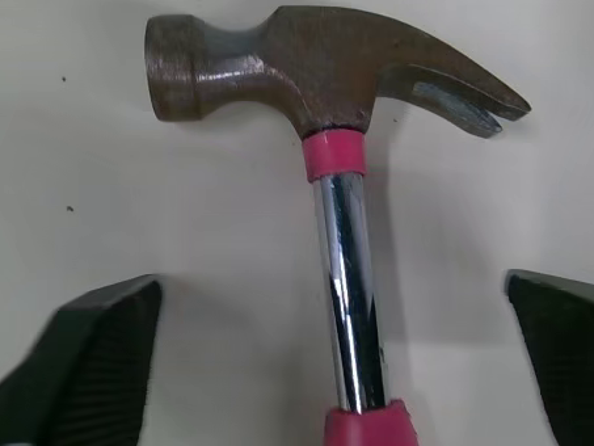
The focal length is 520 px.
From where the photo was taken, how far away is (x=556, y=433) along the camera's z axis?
0.083 meters

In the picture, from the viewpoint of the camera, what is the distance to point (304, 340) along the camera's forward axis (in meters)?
0.101

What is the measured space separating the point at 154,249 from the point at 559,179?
3.36 inches

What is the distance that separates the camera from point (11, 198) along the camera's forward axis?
0.313 feet

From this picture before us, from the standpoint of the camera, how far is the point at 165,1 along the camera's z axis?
10.3 cm

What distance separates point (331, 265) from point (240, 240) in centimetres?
2.0

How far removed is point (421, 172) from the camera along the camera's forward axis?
107 millimetres

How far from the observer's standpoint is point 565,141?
0.112m

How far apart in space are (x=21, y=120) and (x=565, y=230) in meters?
0.112

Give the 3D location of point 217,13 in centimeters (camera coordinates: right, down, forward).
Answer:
(-1.6, -4.1, 10.5)

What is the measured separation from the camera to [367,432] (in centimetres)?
8.8

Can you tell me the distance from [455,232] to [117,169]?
6.8cm

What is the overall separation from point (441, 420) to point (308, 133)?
0.203 feet

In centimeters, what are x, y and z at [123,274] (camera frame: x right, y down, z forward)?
(-3.3, 1.0, 9.7)

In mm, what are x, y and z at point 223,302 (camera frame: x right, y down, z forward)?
(-14, 16, 99)

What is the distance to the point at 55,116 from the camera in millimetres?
99

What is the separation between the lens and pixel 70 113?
99 millimetres

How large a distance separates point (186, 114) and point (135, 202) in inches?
0.76
